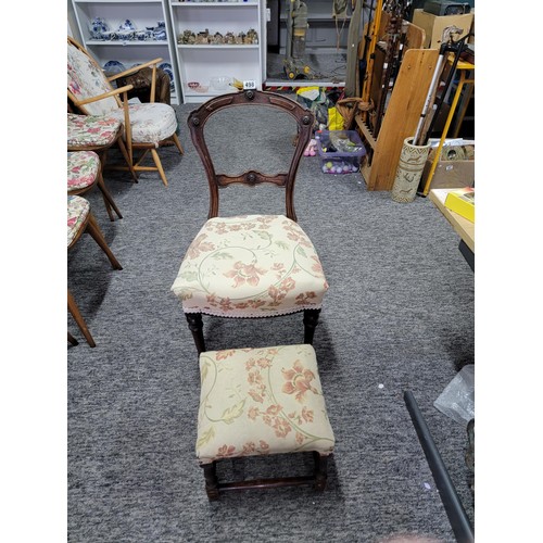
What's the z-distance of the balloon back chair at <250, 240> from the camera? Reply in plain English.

Roughly 4.9 ft.

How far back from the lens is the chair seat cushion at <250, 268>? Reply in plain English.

Its depth is about 4.6 ft.

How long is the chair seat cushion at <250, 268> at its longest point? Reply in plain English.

around 1.5 ft

